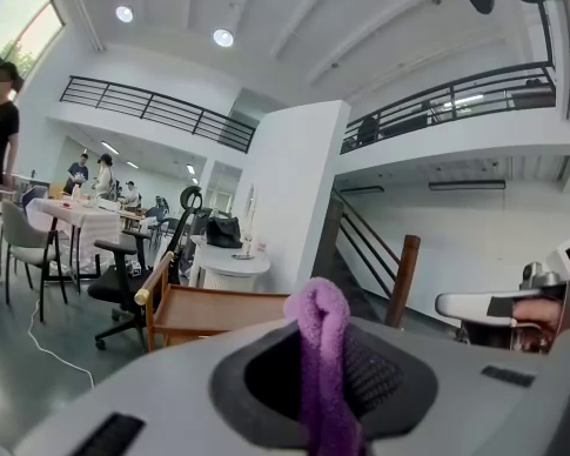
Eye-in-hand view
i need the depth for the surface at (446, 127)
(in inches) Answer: 57 in
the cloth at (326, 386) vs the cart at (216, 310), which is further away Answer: the cart
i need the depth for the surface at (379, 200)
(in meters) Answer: 3.68 m
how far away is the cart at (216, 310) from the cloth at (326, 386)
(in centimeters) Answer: 62 cm
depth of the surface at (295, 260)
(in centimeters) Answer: 112 cm
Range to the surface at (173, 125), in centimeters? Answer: 391 cm
